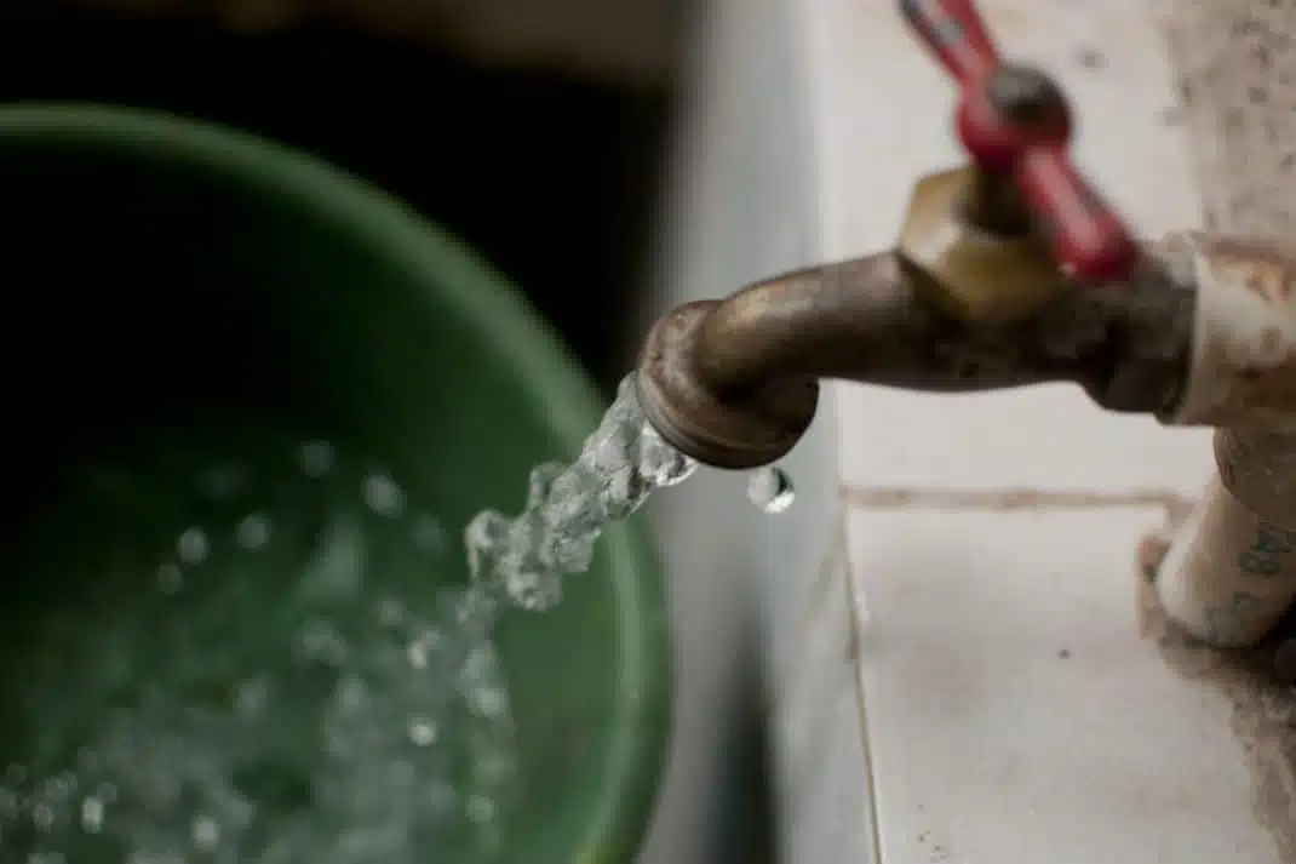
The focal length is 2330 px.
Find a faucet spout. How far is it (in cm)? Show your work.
Location: (899, 345)
Endpoints: (637, 372), (1190, 326)
Size in pixels = sqrt((1190 - 637)**2 + (372 - 326)**2) = 555 px
Physical size ~ 8.5 cm
Depth = focal length * physical size / size in pixels = 2330 * 8.5 / 555 = 35.7 cm
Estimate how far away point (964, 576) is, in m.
0.429
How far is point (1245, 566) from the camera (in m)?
0.401
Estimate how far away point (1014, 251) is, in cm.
33.9
